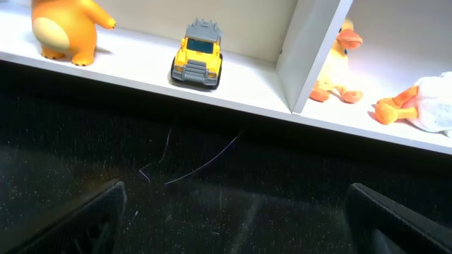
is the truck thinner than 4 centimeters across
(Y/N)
N.

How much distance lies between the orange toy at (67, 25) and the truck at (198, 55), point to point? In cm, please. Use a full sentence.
Going straight from the orange toy to the truck covers 14.9 centimeters.

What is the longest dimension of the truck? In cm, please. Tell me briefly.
The estimated length of the truck is 7.9 centimeters.

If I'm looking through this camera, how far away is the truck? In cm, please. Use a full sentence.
Relative to the camera, the truck sits at a depth of 27.5 centimeters.

